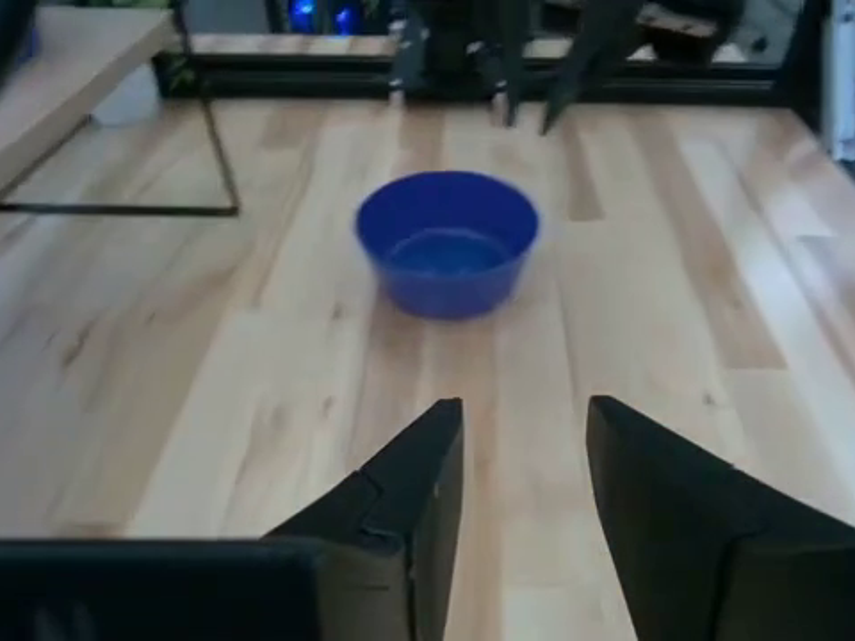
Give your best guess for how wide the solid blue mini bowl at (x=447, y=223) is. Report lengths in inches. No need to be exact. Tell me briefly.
In reality, the solid blue mini bowl at (x=447, y=223) is 4 in wide.
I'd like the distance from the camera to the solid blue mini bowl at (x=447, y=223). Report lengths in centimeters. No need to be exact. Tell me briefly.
The distance between the lens and the solid blue mini bowl at (x=447, y=223) is 43 cm.
